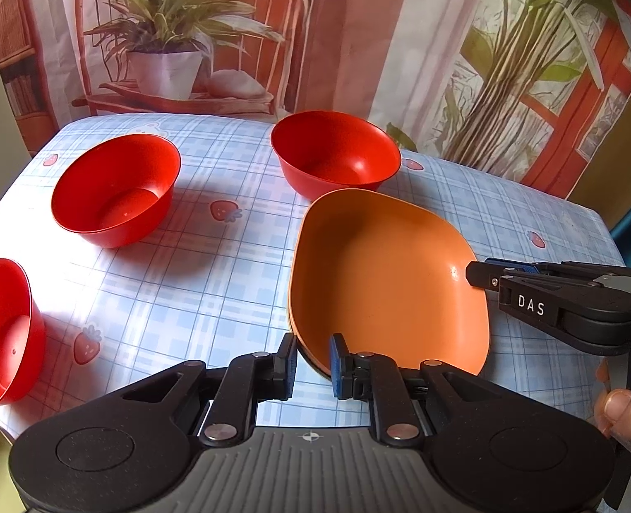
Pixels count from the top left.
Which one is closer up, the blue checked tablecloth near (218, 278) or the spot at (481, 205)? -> Going with the blue checked tablecloth near (218, 278).
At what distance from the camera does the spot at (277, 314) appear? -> Around 7.9 inches.
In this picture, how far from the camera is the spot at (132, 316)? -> Depth: 7.1 inches.
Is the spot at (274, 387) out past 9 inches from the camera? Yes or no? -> no
